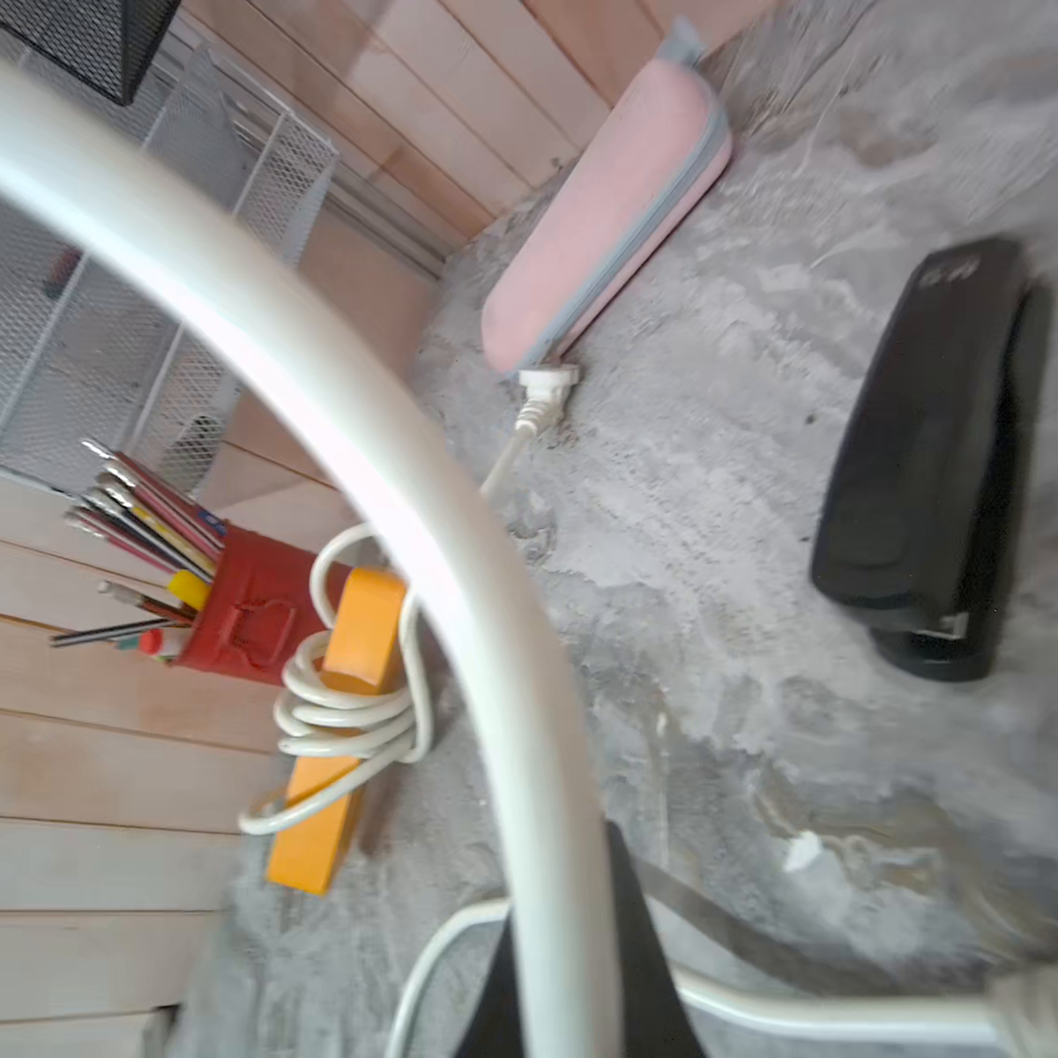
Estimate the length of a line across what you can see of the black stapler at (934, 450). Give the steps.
Physical span: about 4.6 cm
Edge pixels: (845, 433), (1028, 469)
Apparent span = sqrt((1028 - 845)^2 + (469 - 433)^2) = 187 px
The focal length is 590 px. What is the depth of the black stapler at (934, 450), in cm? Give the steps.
Distance from the camera = focal length * physical span / apparent span = 590 * 4.6 / 187 = 14.5 cm
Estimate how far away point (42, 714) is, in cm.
47.6
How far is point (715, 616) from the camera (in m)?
0.214
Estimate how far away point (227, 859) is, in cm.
55.6
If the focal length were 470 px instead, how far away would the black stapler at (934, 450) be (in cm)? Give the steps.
Distance from the camera = focal length * physical span / apparent span = 470 * 4.6 / 187 = 11.6 cm
